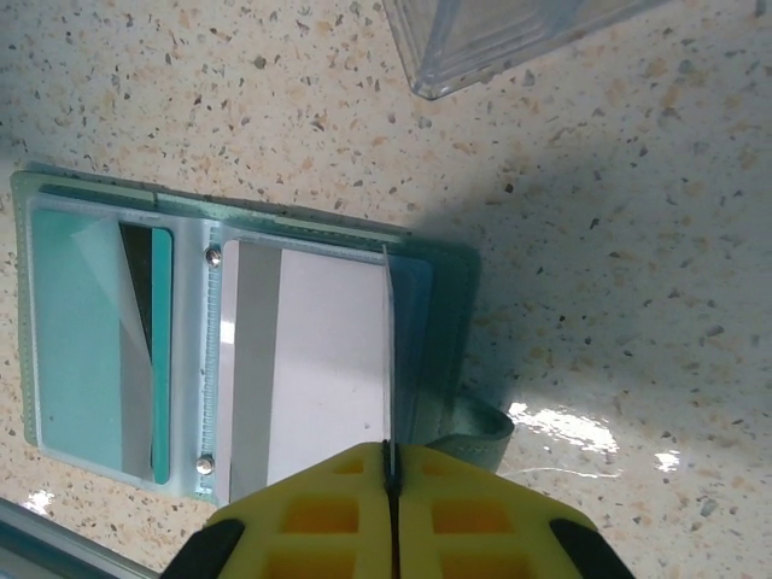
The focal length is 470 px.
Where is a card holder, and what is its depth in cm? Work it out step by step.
Pixel: (124, 268)
Endpoints: (205, 498), (251, 209)
Span in the image = sqrt((251 - 205)^2 + (498 - 209)^2) = 293 px
True span ≈ 9.5 cm
Depth = focal length * true span / span in the image = 470 * 9.5 / 293 = 15.2 cm
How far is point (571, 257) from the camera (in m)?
0.117
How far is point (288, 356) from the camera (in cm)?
13.4
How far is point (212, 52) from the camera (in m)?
0.134
